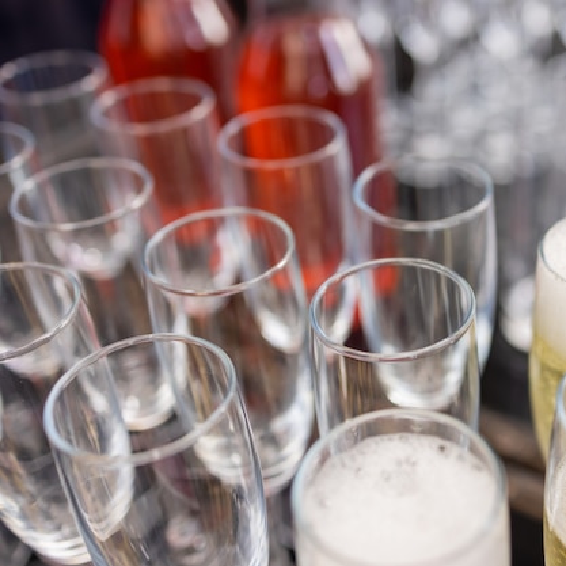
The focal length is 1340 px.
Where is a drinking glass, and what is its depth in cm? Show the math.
Location: (243, 316)
Edges: (197, 213), (300, 458)
Apparent span = sqrt((300 - 197)^2 + (458 - 213)^2) = 266 px
True span ≈ 9.1 cm
Depth = focal length * true span / apparent span = 1340 * 9.1 / 266 = 45.8 cm
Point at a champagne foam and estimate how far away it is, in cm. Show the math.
Location: (402, 498)
Edges: (304, 506), (497, 493)
Apparent span = sqrt((497 - 304)^2 + (506 - 493)^2) = 193 px
True span ≈ 5.2 cm
Depth = focal length * true span / apparent span = 1340 * 5.2 / 193 = 36.1 cm
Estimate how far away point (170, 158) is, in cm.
56.5
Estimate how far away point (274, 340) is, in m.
0.452
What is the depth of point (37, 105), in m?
0.609
